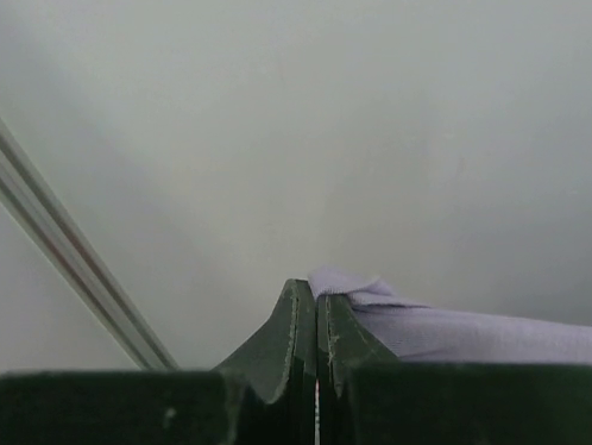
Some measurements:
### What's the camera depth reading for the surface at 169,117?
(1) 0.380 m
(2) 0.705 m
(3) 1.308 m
1

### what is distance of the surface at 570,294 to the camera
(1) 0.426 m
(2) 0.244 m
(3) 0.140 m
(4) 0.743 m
1

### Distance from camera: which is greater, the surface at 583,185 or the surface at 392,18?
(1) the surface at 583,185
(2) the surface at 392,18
1

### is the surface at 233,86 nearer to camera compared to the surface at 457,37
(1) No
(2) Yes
1

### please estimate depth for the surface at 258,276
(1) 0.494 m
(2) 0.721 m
1

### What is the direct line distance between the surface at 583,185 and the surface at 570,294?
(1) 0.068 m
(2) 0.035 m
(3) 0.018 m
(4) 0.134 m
4

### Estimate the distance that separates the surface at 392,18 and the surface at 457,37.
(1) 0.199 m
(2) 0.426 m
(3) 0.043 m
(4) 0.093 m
3

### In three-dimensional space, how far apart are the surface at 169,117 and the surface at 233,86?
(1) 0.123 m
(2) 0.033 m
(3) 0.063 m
3

